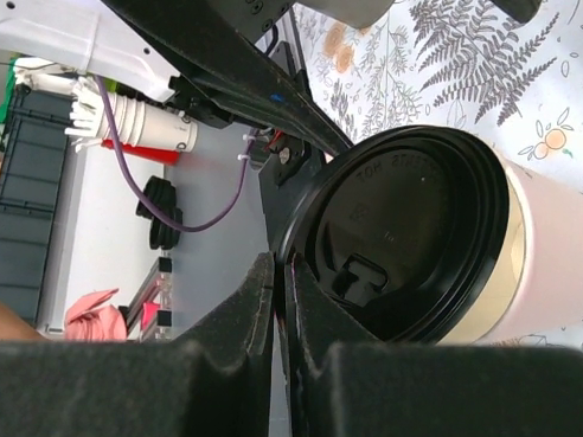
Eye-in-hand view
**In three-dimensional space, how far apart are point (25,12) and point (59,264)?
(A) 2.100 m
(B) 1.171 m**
(A) 2.100 m

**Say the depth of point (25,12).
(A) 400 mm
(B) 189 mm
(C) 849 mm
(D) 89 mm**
(A) 400 mm

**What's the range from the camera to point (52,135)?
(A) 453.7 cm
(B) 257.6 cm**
(B) 257.6 cm

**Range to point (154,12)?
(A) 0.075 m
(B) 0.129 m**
(B) 0.129 m

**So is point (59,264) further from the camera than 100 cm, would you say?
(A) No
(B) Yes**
(B) Yes

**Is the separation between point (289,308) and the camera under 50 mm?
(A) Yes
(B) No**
(B) No

